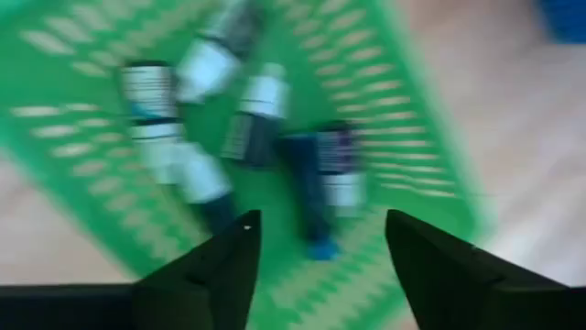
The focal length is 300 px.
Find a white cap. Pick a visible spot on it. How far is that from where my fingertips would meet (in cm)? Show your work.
Where the fingertips would meet: pixel (323, 219), depth ≈ 11.0 cm
White cap: pixel (263, 99), depth ≈ 14.0 cm
Forward = object depth - fingertip depth = 14.0 - 11.0 = 3.0 cm
Right of the fingertips ≈ -2.5 cm
Down from the fingertips ≈ -5.1 cm
Distance = √(forward² + right² + down²) = √(3.0² + (-2.5)² + (-5.1)²) = 6.4 cm
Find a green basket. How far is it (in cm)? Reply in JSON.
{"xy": [70, 39], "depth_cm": 11.9}
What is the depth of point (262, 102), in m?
0.142
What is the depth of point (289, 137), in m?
0.146
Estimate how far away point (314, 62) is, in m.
0.146
